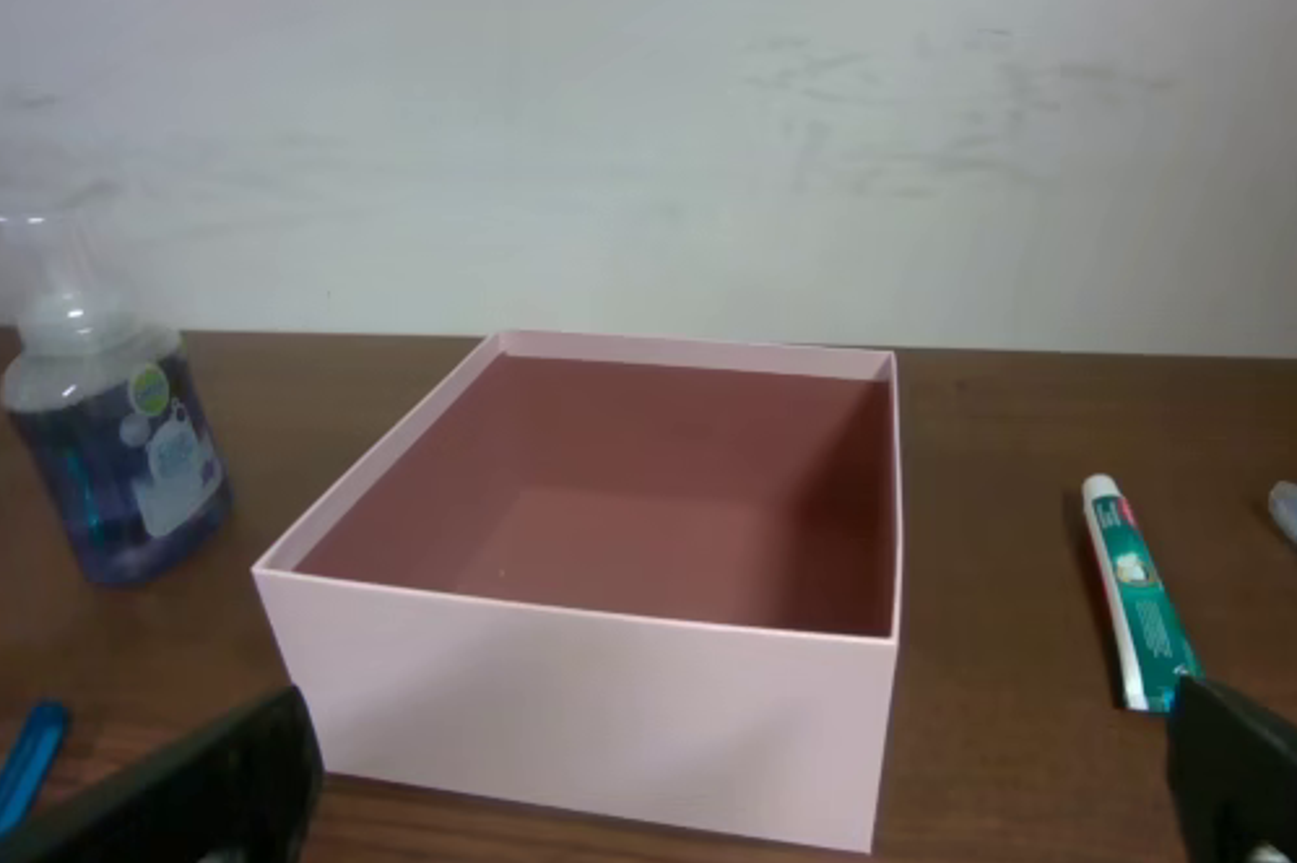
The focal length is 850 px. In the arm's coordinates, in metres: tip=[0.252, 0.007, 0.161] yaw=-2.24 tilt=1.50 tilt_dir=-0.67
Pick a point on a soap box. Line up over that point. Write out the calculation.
Soap box: at (534, 661)
Going straight down, the gripper lands: below the picture
Error right in the picture ≈ -0.055 m
Error up in the picture ≈ 0.115 m
Picture right, in the arm's axes = (cos(yaw), sin(yaw)) = (cos(-2.24), sin(-2.24)) = (-0.620, -0.784)
Picture up, in the arm's axes = (-sin(yaw), cos(yaw)) = (0.784, -0.620)
Move = error right × picture right + error up × picture up = -0.055 × (-0.620, -0.784) + 0.115 × (0.784, -0.620) = (0.124, -0.028) m
Goal = tip + move = (0.252, 0.007) + (0.124, -0.028) = (0.376, -0.021) m
Distance to move = √(0.124² + (-0.028)²) = 0.127 m
Lined up before the move (within 0.02 m)? 0.127 ≥ 0.02, so no
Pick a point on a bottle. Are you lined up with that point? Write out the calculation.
Bottle: at (100, 401)
Going straight down, the gripper lands: below the picture
Error right in the picture ≈ -0.267 m
Error up in the picture ≈ 0.250 m
Picture right, in the arm's axes = (cos(yaw), sin(yaw)) = (cos(-2.24), sin(-2.24)) = (-0.620, -0.784)
Picture up, in the arm's axes = (-sin(yaw), cos(yaw)) = (0.784, -0.620)
Move = error right × picture right + error up × picture up = -0.267 × (-0.620, -0.784) + 0.250 × (0.784, -0.620) = (0.362, 0.054) m
Goal = tip + move = (0.252, 0.007) + (0.362, 0.054) = (0.614, 0.061) m
Distance to move = √(0.362² + 0.054²) = 0.366 m
Lined up (within 0.02 m)? 0.366 ≥ 0.02, so no
